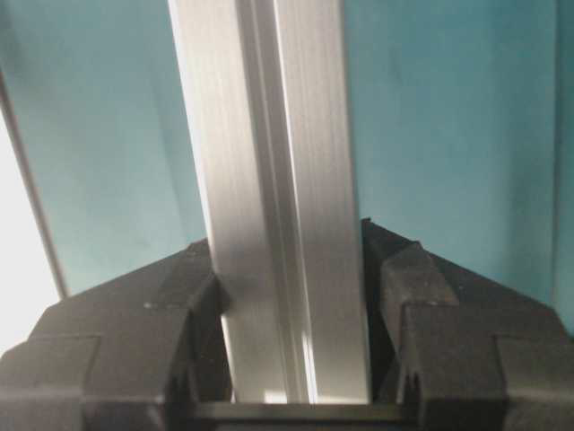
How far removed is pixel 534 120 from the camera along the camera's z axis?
484 mm

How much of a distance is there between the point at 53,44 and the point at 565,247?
478 mm

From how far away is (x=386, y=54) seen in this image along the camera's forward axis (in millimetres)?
477

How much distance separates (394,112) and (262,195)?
405 millimetres

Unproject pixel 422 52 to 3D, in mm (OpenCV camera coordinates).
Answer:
(114, -140, 475)

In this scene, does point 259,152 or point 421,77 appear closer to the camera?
point 259,152

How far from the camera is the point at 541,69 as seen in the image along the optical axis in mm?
471

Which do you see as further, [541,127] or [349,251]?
[541,127]

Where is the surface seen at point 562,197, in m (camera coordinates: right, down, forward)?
(0.241, -0.022, 0.501)

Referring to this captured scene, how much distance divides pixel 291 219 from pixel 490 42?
417mm

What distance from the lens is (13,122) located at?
1.697 feet

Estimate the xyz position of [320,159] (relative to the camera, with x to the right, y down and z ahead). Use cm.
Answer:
(0.7, -1.2, 10.8)

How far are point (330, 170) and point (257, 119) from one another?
0.02m

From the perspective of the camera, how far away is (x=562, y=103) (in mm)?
475

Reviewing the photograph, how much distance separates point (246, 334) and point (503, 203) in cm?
43.9

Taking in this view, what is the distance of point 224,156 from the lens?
0.355 ft

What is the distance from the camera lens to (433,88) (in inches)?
19.04

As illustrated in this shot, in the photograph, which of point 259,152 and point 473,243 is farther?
point 473,243

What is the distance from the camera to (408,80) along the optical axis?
1.584ft

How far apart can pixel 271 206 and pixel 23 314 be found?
0.55m

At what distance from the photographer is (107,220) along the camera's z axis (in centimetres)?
54.2
